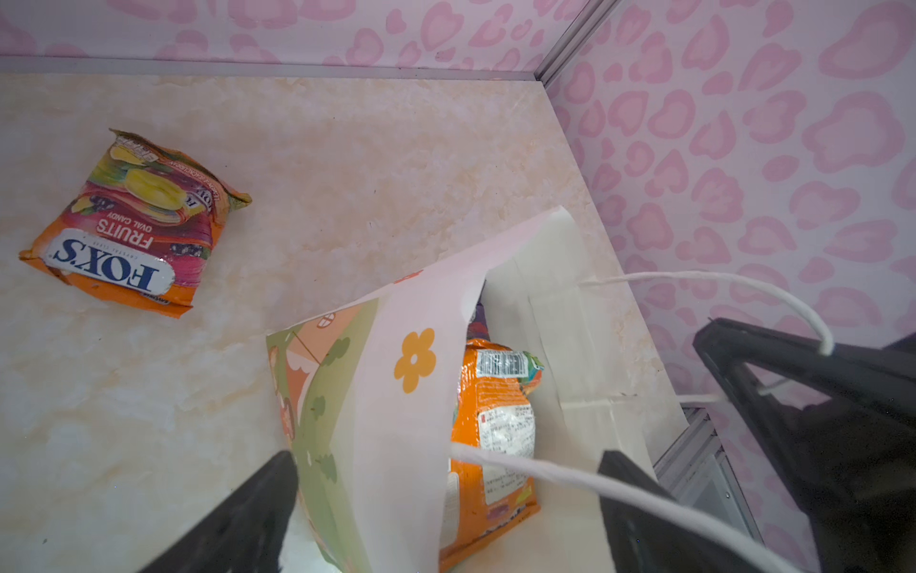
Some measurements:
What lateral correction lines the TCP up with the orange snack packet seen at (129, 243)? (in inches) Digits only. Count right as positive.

-10.7

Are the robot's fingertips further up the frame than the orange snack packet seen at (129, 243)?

no

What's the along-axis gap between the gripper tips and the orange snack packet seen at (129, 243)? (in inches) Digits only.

7.6

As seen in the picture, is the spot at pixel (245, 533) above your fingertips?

no

